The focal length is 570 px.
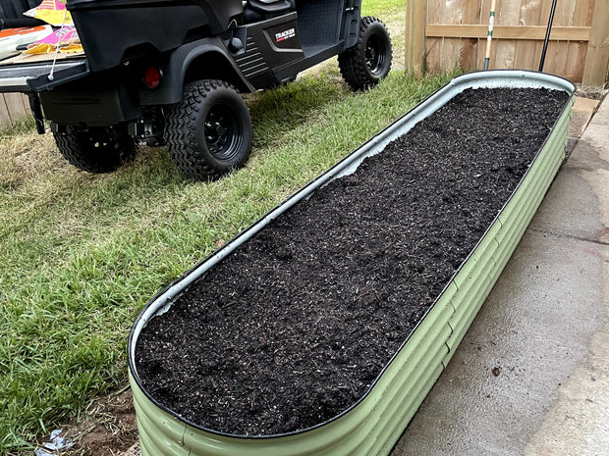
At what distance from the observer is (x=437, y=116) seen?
141 inches

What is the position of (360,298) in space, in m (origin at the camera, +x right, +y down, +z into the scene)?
(0.20, 0.24, 1.98)

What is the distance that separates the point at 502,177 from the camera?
2.74 metres

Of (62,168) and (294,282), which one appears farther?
(62,168)

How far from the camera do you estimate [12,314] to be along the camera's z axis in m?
2.39

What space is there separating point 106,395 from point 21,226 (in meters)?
1.72

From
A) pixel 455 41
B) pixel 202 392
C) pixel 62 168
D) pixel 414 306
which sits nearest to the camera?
pixel 202 392

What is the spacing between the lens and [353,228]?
2.42m

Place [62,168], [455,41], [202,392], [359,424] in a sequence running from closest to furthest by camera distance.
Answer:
[359,424] → [202,392] → [62,168] → [455,41]

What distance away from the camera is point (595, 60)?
446 cm

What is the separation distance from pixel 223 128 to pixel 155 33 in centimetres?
83

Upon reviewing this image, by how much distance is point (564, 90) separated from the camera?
3.54 m

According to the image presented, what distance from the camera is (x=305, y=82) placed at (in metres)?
5.49

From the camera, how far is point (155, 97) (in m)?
3.25

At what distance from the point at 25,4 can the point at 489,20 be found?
340cm

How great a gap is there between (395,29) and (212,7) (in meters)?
4.12

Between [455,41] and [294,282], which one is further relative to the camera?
[455,41]

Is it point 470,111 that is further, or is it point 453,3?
point 453,3

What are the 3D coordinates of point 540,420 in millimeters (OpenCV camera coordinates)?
(727, 593, 1763)

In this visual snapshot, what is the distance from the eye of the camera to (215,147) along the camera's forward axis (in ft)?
12.2

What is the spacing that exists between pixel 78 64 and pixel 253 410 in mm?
2033

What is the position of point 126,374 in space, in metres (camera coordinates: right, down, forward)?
(-0.64, 0.53, 2.07)

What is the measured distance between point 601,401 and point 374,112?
2.96 meters
